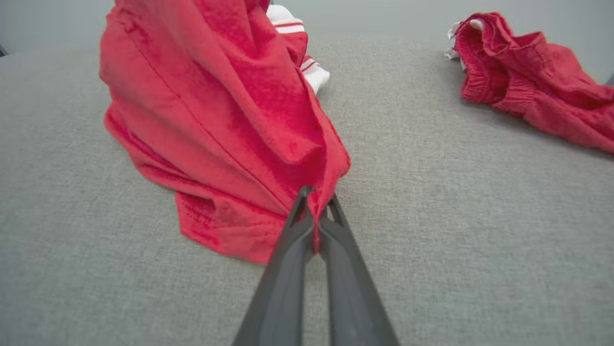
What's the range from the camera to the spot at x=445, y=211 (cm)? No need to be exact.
15 centimetres
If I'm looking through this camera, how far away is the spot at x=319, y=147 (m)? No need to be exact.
0.13 metres
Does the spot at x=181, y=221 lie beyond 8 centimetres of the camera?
Yes
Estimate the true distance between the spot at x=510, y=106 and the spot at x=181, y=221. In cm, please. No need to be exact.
25 centimetres
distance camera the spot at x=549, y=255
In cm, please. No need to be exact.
13 centimetres
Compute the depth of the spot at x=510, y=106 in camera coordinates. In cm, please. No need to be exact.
18 centimetres
